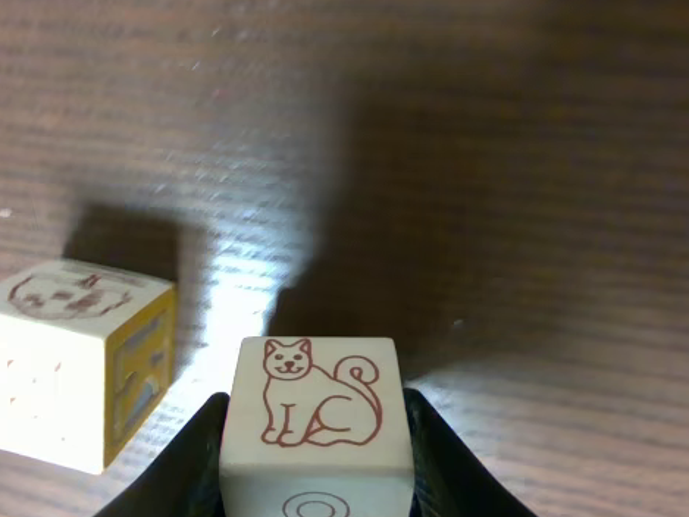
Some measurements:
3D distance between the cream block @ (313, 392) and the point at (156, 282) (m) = 0.045
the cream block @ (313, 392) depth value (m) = 0.083
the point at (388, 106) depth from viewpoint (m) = 0.092
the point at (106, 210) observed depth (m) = 0.103
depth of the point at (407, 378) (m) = 0.106
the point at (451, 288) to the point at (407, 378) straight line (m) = 0.023
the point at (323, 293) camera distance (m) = 0.103
